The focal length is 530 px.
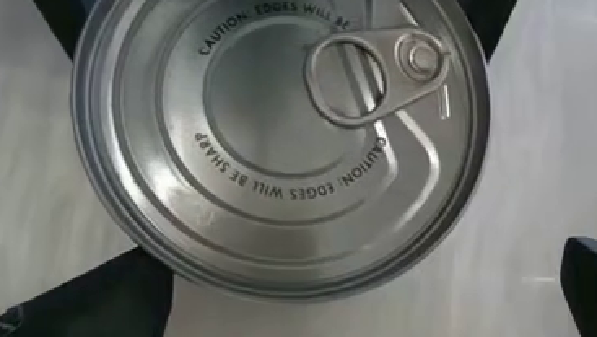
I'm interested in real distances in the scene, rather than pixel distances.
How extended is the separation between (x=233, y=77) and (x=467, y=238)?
85 mm

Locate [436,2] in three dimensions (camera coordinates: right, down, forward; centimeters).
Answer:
(2.5, -3.0, 9.5)

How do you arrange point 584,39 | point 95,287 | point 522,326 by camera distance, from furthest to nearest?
1. point 584,39
2. point 522,326
3. point 95,287

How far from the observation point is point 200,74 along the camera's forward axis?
0.304 ft

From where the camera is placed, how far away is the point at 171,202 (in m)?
0.087

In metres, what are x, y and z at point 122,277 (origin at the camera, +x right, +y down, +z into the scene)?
(-0.028, 0.017, 0.086)

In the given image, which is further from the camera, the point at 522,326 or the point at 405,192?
the point at 522,326

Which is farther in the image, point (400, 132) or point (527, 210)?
point (527, 210)

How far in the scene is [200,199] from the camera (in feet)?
0.290

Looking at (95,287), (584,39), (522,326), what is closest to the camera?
(95,287)

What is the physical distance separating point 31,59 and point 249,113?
3.05 inches

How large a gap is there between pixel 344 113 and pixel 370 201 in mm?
16

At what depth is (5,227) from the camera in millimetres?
127

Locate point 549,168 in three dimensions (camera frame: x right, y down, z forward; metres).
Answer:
(0.075, 0.000, 0.153)

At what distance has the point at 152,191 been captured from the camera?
0.087 m

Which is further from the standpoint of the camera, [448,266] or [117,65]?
[448,266]

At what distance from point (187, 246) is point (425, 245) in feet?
0.127

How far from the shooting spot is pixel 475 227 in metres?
0.145

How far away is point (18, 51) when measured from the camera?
0.139 meters

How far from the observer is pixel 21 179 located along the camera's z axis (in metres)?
0.131

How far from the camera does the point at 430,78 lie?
3.60 inches

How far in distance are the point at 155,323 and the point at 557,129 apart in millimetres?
127
